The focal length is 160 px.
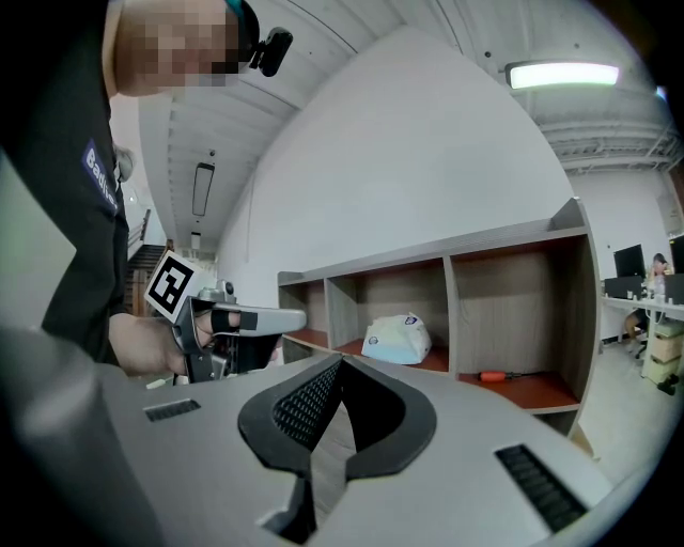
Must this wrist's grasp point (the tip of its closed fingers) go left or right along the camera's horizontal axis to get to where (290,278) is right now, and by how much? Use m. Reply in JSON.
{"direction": "left", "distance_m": 0.221}

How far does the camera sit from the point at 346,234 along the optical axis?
0.58 meters

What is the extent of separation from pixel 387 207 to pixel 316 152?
60.9 cm

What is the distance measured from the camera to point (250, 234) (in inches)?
55.44

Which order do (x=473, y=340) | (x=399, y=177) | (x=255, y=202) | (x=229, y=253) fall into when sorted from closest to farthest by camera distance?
(x=473, y=340) < (x=399, y=177) < (x=255, y=202) < (x=229, y=253)

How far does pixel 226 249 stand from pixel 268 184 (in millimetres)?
1876

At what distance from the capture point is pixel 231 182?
1828 mm

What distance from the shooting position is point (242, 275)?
1539 millimetres

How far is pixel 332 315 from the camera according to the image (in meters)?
0.45

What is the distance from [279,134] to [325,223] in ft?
4.64

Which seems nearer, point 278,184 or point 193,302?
point 193,302

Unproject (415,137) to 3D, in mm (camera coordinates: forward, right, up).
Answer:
(404, 232, 435)

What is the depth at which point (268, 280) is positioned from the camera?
103.3 centimetres

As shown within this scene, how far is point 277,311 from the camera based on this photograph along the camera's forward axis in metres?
0.17

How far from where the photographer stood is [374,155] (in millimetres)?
509

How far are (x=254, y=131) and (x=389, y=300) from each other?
6.687 feet

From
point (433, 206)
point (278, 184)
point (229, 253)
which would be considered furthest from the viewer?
point (229, 253)

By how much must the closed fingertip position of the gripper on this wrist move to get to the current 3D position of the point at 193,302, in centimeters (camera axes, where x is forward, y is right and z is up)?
(2.4, -14.6, 2.2)

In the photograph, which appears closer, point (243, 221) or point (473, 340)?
point (473, 340)

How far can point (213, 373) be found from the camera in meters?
0.13

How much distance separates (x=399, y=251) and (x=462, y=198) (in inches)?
8.53

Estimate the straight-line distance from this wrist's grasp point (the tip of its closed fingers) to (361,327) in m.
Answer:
0.43

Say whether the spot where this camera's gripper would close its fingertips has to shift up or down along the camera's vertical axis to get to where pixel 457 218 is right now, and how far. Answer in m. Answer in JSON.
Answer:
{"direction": "up", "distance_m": 0.185}

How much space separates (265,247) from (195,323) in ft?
3.58

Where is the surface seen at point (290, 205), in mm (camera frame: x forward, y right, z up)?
(898, -314, 398)

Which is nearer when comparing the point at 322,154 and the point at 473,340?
the point at 473,340

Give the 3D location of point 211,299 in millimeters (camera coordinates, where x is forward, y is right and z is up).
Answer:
(146, -143, -30)
